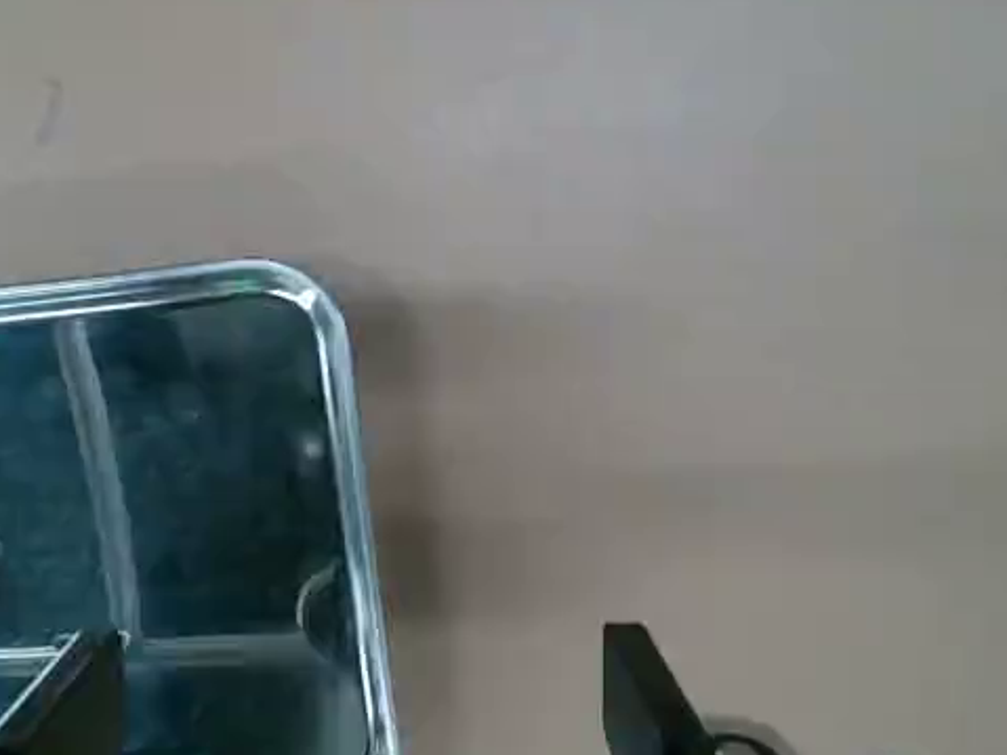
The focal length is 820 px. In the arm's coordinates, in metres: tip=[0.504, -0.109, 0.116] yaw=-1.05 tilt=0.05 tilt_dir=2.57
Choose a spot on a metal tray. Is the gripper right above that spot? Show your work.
Metal tray: pixel (148, 432)
Where the gripper would land: (404, 465)
Gap right in the picture ~ -0.083 m
Gap up in the picture ~ 0.012 m
Picture right, in the arm's axes = (cos(yaw), sin(yaw)) = (cos(-1.05), sin(-1.05)) = (0.498, -0.867)
Picture up, in the arm's axes = (-sin(yaw), cos(yaw)) = (0.867, 0.498)
Move = gap right * picture right + gap up * picture up = -0.083 * (0.498, -0.867) + 0.012 * (0.867, 0.498) = (-0.031, 0.078) m
New position = tip + move = (0.504, -0.109) + (-0.031, 0.078) = (0.473, -0.031) m
Length of the move = sqrt((-0.031)**2 + 0.078**2) = 0.084 m
Lined up (within 0.02 m)? 0.084 >= 0.02, so no
